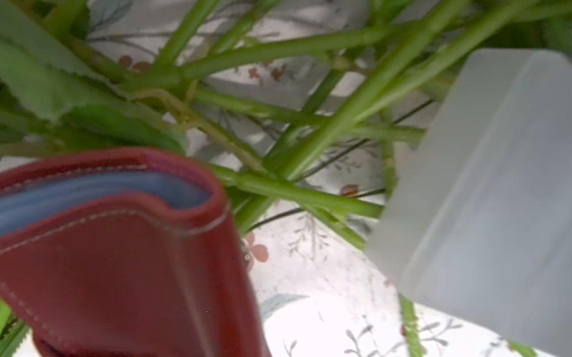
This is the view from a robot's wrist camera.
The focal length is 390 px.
The distance from the camera to point 272,59 is 12.8 cm.
In camera coordinates, point 377,142 has a depth of 15.5 cm.
From where the picture was taken, point 194,37 is about 12.5 cm away.
